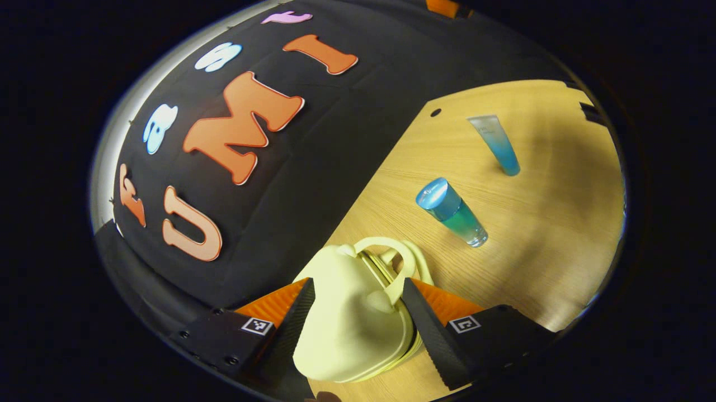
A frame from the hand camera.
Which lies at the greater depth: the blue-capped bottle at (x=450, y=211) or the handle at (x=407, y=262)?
the handle
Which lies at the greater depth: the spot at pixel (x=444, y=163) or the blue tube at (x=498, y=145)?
the spot at pixel (x=444, y=163)
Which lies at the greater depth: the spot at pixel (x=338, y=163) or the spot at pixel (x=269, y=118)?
the spot at pixel (x=338, y=163)
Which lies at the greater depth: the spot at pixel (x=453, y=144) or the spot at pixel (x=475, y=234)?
the spot at pixel (x=453, y=144)
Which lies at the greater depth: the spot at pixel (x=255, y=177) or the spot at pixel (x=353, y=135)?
the spot at pixel (x=353, y=135)
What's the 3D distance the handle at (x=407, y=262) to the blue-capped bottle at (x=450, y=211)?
10.2 cm
